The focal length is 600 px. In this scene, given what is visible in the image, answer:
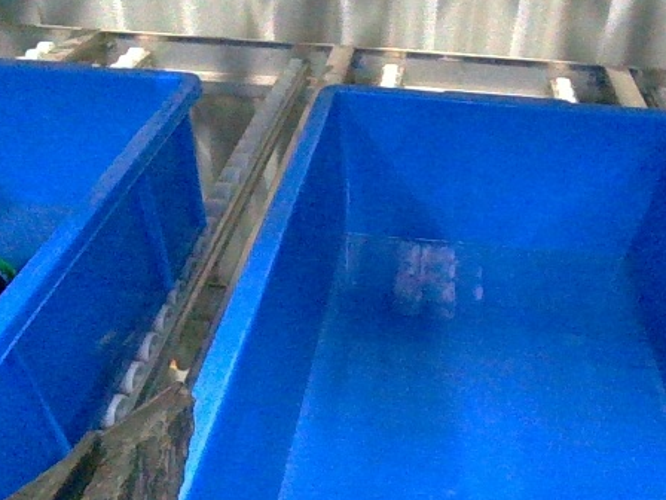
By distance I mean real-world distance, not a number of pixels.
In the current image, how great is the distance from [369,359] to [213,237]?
8.27 inches

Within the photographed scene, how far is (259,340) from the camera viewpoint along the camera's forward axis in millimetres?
381

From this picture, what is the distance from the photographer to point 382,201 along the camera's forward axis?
26.48 inches

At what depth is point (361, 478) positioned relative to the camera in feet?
1.462

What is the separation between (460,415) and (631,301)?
24.3 cm

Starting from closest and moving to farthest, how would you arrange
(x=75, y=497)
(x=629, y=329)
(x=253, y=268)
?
(x=75, y=497)
(x=253, y=268)
(x=629, y=329)

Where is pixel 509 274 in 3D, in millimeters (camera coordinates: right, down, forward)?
(192, 27, 633)

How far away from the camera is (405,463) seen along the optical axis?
45.5 centimetres

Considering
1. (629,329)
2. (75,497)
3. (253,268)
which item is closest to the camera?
(75,497)

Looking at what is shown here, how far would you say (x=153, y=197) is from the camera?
1.790 ft

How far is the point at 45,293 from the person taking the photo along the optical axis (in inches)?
14.64

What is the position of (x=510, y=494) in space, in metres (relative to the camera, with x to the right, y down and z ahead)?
(0.134, 0.184, 0.428)

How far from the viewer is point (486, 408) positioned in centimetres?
49.3

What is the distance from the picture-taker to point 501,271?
63.8 centimetres

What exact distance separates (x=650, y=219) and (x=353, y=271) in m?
0.319

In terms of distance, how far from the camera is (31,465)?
38.0 cm

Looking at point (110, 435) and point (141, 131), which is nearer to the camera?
point (110, 435)

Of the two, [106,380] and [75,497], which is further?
[106,380]

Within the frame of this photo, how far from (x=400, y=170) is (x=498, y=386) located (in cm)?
25.9

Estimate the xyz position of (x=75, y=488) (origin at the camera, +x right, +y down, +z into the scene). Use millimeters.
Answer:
(-33, 31, 78)

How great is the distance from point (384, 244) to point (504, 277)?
0.141m

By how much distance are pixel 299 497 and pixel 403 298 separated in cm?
24.0

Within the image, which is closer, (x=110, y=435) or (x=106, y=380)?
(x=110, y=435)
